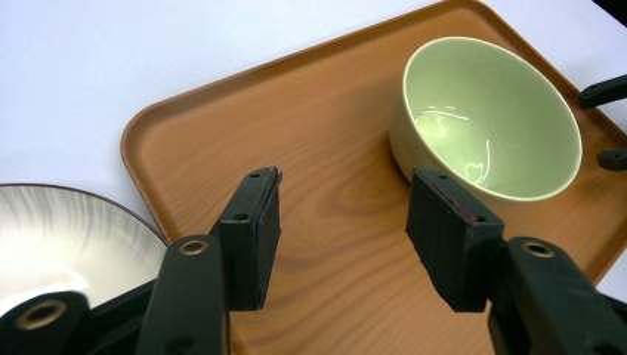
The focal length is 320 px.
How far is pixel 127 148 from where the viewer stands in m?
0.20

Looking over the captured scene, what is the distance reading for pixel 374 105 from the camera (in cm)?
26.4

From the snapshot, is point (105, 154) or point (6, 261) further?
point (105, 154)

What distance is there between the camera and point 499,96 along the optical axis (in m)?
0.24

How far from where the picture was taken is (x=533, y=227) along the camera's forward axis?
0.804 feet

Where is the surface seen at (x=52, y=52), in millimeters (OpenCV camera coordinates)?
(-184, -88, 224)

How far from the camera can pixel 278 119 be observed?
239 millimetres

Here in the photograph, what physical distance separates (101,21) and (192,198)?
166mm

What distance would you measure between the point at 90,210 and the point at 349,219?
149 millimetres

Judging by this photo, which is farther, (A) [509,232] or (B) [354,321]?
(A) [509,232]

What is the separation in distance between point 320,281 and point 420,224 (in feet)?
0.38

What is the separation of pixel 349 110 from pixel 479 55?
0.331ft

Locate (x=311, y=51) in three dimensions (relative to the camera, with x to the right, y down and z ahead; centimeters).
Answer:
(-0.2, -10.4, 26.3)

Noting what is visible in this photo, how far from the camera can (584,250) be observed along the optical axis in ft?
0.81

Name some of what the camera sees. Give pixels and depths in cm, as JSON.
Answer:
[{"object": "bowl", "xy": [488, 117], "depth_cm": 25.1}, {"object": "white plate", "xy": [67, 237], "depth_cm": 16.7}]

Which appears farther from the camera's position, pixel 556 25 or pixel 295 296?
pixel 556 25

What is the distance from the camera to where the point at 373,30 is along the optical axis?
292 mm

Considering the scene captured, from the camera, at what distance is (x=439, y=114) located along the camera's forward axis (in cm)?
25.9
